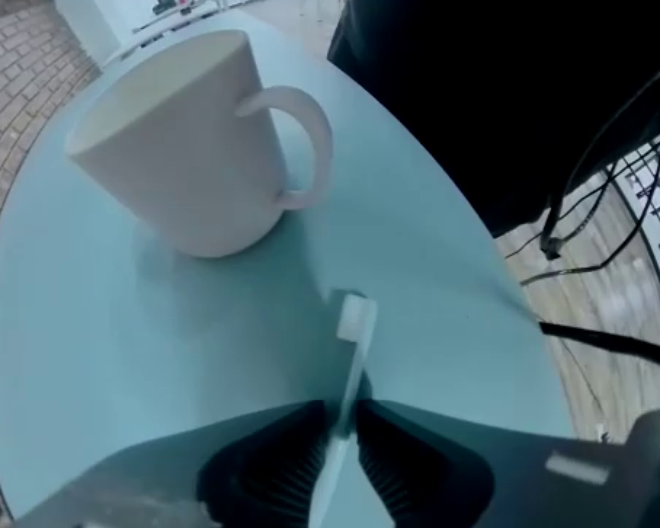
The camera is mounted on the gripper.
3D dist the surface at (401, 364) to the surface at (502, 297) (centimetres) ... 7.2
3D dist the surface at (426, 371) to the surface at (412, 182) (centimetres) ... 10.8
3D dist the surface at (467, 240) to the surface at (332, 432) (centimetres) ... 12.8
